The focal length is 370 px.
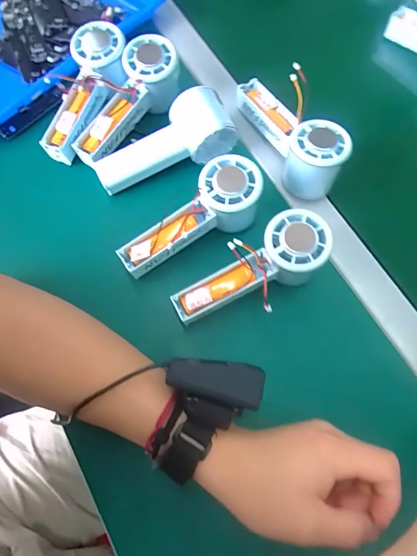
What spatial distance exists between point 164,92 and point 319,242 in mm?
248

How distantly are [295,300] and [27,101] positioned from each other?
1.252ft

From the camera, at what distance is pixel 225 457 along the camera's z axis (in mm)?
256

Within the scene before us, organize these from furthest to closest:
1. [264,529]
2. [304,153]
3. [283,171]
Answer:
[283,171] → [304,153] → [264,529]

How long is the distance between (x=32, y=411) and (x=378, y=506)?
1.452ft

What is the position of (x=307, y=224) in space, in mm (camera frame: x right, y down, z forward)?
(86, -46, 316)

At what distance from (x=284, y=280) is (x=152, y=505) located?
0.741 ft

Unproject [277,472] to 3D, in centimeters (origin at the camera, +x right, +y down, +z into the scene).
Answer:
(4.6, 13.0, 24.5)

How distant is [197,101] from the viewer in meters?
0.37

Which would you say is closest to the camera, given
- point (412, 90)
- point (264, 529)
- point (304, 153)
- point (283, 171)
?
point (264, 529)

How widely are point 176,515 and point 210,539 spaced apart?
31 millimetres

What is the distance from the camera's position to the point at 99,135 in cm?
38.3

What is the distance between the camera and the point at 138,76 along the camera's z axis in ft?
1.23

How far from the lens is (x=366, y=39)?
32.15 inches

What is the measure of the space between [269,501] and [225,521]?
0.195 feet

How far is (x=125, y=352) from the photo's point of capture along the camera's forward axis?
29.2 cm

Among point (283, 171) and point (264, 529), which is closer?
point (264, 529)

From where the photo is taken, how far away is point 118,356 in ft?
0.94

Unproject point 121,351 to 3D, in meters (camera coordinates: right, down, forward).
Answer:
(-0.069, 0.058, 0.291)

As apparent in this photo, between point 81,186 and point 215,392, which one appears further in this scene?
point 81,186

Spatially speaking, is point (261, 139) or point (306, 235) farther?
point (261, 139)

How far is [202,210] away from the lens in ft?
1.15

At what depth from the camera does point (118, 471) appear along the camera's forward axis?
0.990 ft
